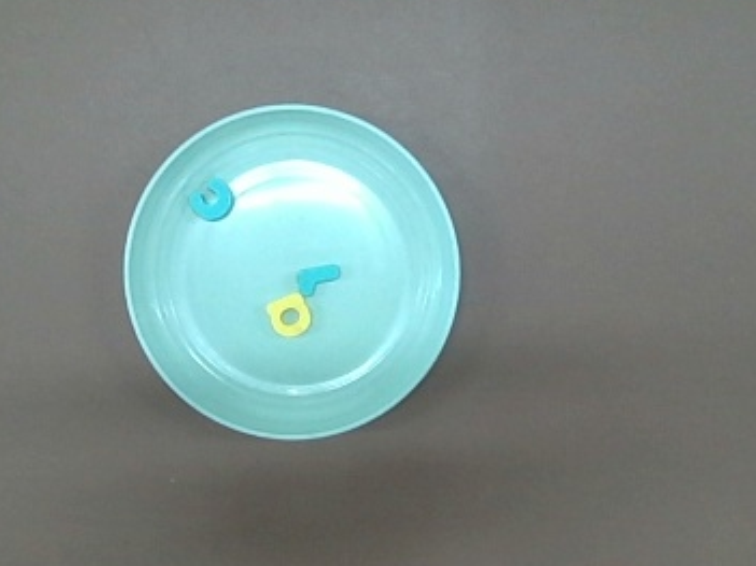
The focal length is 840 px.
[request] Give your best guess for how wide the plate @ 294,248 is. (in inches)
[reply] 7.8 inches
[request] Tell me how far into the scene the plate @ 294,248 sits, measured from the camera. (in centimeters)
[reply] 51.0 centimeters
